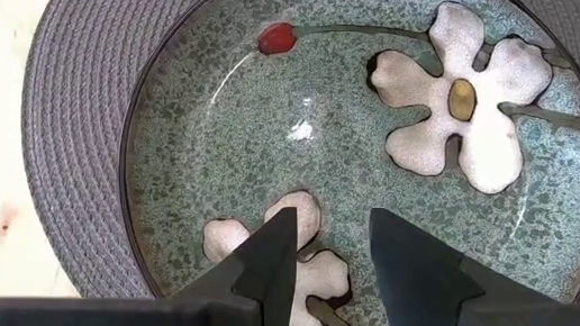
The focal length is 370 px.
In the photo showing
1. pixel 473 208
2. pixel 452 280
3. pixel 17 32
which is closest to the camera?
pixel 452 280

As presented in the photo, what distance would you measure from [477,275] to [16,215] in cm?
21.9

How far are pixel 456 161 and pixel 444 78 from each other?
1.69 inches

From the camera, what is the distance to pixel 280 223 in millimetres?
93

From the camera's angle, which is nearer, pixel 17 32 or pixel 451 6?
pixel 451 6

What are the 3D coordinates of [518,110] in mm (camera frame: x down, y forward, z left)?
(-26, 175, -113)

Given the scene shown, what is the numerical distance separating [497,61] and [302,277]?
0.467ft

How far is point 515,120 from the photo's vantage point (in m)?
0.17

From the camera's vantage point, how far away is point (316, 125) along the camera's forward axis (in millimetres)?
184

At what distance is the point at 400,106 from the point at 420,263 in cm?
12.4

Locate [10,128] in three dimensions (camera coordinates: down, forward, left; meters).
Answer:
(-0.019, 0.208, 0.157)

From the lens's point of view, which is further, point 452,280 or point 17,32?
point 17,32

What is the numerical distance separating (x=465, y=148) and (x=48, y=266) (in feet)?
0.70

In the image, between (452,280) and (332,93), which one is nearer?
(452,280)

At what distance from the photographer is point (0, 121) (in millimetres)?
209

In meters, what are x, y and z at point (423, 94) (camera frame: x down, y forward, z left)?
(-0.034, 0.181, -0.067)

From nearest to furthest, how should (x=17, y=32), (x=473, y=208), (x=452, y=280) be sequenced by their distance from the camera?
(x=452, y=280)
(x=473, y=208)
(x=17, y=32)

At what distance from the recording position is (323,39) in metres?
0.19

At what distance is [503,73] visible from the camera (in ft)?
0.58

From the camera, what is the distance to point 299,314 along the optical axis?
0.516 feet

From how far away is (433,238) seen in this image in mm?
83

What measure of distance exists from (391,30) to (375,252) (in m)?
0.13

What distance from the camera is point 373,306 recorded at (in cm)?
15.9
